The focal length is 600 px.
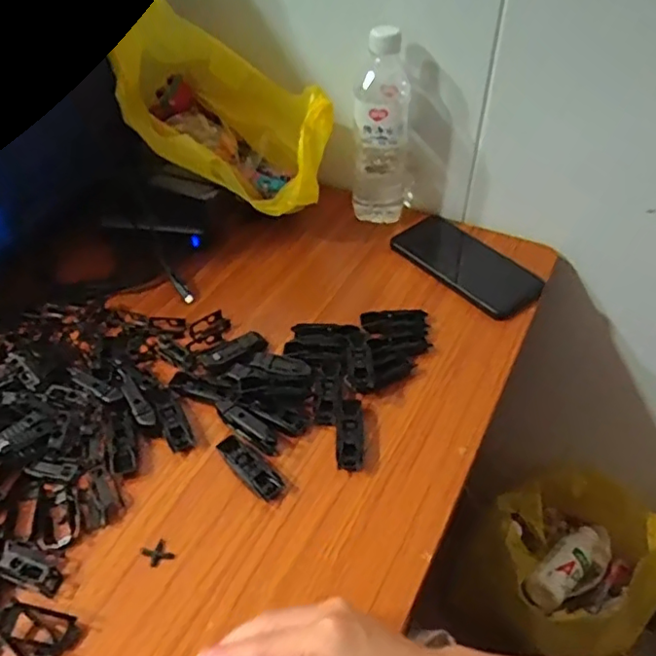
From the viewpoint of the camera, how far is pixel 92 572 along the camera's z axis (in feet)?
1.404

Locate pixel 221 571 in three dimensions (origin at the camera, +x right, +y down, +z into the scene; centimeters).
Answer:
(-7.7, 17.6, 43.1)

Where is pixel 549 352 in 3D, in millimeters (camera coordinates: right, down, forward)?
(320, 36, 865)

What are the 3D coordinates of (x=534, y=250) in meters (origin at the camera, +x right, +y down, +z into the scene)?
(0.247, -0.092, 0.714)

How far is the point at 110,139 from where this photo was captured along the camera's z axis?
684 millimetres

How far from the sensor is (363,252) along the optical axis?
691 mm

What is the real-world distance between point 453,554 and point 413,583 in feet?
2.490

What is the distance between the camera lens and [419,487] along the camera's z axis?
0.474 m

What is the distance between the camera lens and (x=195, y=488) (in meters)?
0.478

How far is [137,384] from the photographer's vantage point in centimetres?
53.8

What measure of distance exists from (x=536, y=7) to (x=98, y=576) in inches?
23.94

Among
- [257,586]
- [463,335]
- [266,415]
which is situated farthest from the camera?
[463,335]

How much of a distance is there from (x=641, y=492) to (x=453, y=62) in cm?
70.3

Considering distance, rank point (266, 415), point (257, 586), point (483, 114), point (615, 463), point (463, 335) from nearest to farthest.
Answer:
point (257, 586)
point (266, 415)
point (463, 335)
point (483, 114)
point (615, 463)

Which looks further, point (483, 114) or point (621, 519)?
point (621, 519)

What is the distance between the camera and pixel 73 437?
0.496 meters

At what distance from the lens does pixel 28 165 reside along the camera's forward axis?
0.647m

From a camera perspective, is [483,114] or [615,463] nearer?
[483,114]

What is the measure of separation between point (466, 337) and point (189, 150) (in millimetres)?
353

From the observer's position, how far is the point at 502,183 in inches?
29.17

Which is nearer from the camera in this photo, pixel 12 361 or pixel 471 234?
pixel 12 361

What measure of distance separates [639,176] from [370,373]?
0.295 metres

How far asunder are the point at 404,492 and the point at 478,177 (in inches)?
16.98
